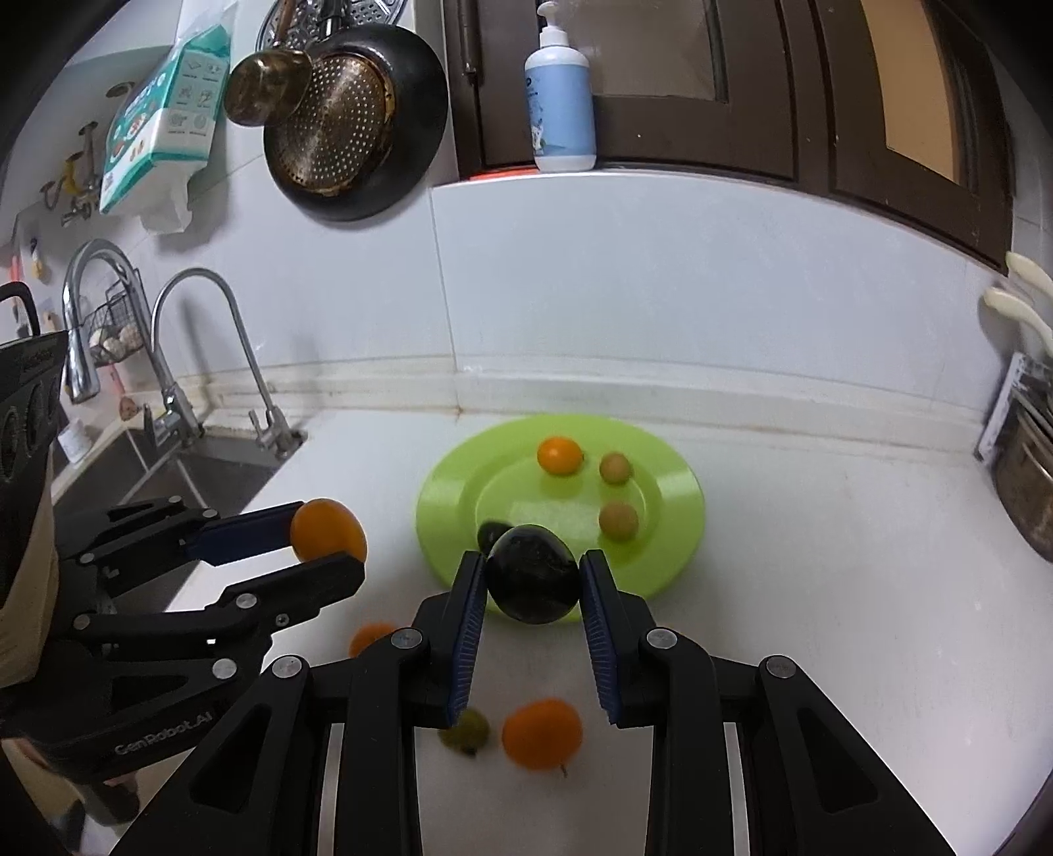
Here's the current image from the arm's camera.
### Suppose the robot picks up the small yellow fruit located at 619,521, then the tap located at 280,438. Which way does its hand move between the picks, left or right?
Left

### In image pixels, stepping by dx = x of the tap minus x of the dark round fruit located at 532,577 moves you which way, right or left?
Left

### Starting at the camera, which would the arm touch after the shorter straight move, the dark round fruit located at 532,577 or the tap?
The dark round fruit

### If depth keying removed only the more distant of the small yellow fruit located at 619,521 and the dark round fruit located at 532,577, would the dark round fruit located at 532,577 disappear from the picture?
No

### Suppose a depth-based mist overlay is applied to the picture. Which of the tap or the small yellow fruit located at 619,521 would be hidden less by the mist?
The small yellow fruit

